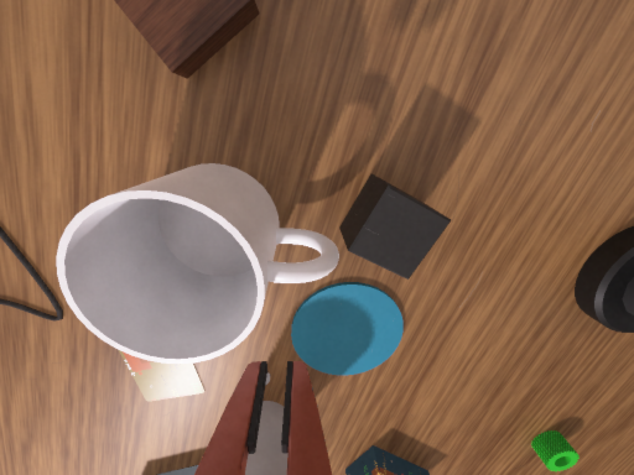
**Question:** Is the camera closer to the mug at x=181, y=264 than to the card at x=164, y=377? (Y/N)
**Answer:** Y

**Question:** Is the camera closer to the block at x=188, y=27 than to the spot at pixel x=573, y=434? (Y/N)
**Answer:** Y

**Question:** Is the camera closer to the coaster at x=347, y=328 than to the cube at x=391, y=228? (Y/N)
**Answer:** N

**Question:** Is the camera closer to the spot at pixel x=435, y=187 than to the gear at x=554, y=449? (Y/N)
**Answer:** Y

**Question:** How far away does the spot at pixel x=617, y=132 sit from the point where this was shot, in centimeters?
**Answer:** 18.5 centimeters, roughly.

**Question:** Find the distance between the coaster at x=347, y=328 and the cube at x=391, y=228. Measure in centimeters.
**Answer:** ~10.9 centimeters

